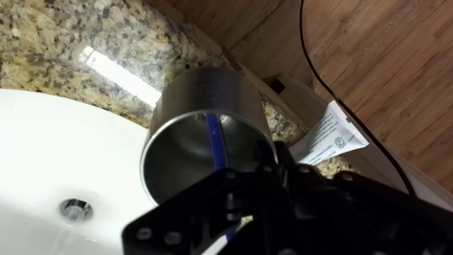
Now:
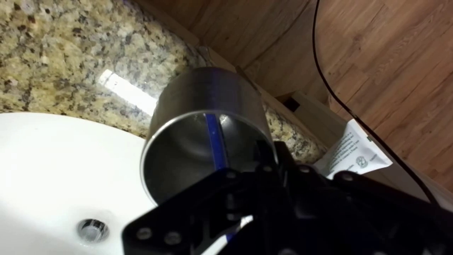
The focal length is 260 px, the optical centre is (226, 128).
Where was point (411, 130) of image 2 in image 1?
[391, 114]
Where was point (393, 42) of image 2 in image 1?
[378, 26]
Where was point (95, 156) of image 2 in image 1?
[76, 136]
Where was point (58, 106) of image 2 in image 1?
[32, 82]
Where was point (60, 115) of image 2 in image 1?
[37, 93]
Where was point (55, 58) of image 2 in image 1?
[27, 30]
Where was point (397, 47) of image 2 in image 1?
[382, 30]
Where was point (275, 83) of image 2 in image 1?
[261, 64]
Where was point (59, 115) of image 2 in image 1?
[35, 92]
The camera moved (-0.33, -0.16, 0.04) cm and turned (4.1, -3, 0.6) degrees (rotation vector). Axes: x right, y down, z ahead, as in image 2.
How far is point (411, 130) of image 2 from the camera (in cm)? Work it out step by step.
Same point in image 1: (391, 114)
Lens distortion: small
Corrected for the turn = (391, 114) rotated by (-4.1, 3, -0.6) degrees = (410, 131)
Disparity in x = 410 - 411 = -1 px, too small to triangulate
Estimated depth: about 128.1 cm
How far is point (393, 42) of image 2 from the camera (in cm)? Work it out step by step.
Same point in image 1: (378, 26)
Lens distortion: small
Corrected for the turn = (378, 26) rotated by (-4.1, 3, -0.6) degrees = (392, 42)
Disparity in x = 392 - 393 = -1 px, too small to triangulate
Estimated depth: about 110.6 cm
